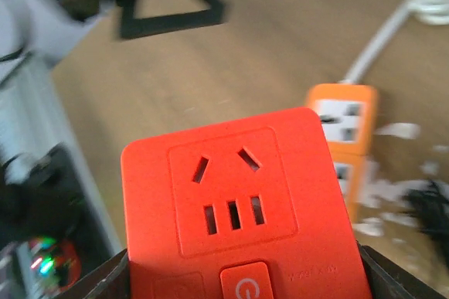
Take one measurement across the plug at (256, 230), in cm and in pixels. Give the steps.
Real size ≈ 5.9 cm
Edge pixels: (129, 256), (346, 212)
Size in the image = √((346 − 129)² + (256 − 212)²) = 221 px
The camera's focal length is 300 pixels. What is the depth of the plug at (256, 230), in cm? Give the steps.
Distance = focal length × real size ÷ size in the image = 300 × 5.9 ÷ 221 = 8.0 cm
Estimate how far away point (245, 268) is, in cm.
7.5
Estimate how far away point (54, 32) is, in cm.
47.7
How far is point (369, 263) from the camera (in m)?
0.079
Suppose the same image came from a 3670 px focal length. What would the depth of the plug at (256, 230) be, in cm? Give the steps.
Distance = focal length × real size ÷ size in the image = 3670 × 5.9 ÷ 221 = 98.0 cm
